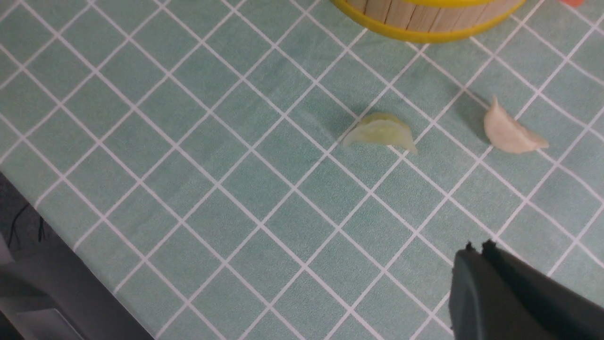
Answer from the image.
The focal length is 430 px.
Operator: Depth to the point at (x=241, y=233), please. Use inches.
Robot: roughly 14 inches
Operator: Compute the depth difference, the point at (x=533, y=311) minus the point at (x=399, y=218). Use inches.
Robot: roughly -10 inches
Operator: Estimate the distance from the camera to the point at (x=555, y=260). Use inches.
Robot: roughly 13 inches
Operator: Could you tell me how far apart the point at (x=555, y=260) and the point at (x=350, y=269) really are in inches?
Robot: roughly 6 inches
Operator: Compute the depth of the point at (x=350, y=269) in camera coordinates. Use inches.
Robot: roughly 13 inches
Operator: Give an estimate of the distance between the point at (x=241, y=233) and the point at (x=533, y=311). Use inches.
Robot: roughly 11 inches
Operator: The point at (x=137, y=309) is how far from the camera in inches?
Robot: roughly 13 inches
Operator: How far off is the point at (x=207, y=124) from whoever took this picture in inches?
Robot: roughly 14 inches
